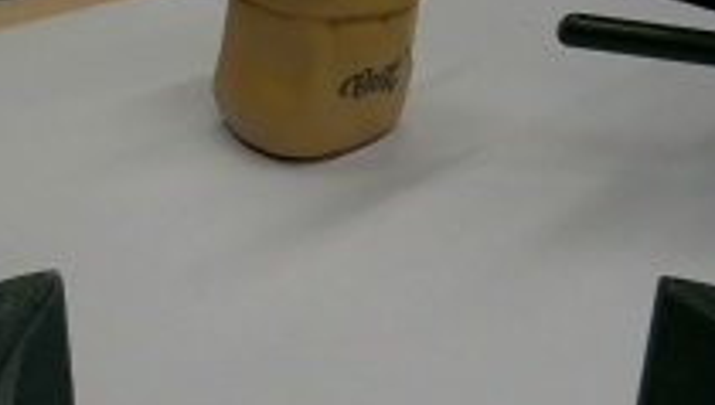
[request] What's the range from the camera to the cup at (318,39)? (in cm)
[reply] approximately 28.0 cm
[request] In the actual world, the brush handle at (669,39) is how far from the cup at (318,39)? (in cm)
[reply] approximately 12.8 cm
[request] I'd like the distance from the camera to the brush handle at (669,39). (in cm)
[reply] approximately 28.9 cm
